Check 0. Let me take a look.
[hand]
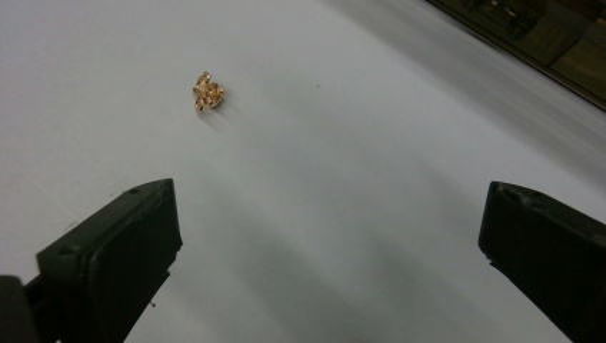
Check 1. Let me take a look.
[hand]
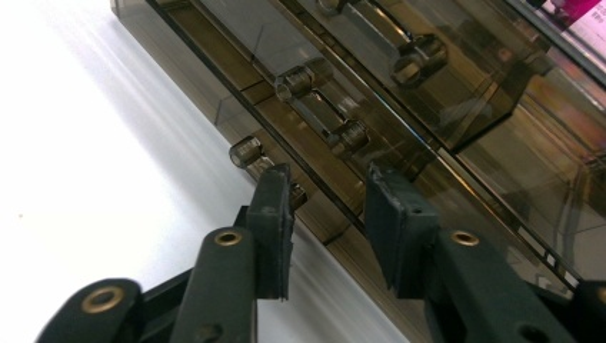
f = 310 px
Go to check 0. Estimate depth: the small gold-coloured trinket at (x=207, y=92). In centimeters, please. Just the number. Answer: 14.4
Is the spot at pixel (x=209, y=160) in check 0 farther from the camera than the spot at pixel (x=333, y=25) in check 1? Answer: yes
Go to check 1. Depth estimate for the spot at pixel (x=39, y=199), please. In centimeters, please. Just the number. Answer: 10.6
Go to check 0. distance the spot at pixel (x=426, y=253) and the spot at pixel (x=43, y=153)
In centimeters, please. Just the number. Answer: 17.1
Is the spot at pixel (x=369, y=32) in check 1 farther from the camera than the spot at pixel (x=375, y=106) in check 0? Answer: no
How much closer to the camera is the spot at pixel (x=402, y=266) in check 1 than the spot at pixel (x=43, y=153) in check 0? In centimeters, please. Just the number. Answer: 6.5
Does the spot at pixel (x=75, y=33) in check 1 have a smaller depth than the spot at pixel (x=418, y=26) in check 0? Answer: yes
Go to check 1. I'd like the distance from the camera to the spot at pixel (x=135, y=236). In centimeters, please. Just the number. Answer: 11.1
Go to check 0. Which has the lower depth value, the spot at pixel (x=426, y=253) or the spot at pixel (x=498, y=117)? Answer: spot at pixel (x=426, y=253)
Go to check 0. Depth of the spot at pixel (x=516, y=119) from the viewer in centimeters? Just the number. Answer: 14.8
